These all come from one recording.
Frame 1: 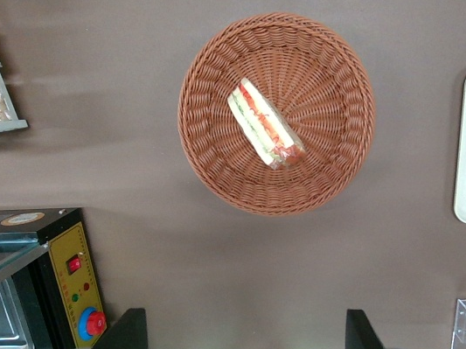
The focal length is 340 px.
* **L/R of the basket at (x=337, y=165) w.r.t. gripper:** right
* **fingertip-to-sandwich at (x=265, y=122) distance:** 34.2 cm
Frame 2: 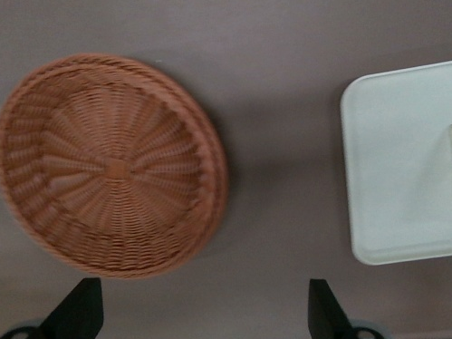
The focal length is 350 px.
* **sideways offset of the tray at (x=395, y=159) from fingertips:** right: 22.4 cm
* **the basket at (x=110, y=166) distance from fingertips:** 34.7 cm
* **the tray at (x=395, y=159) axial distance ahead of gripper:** 30.0 cm
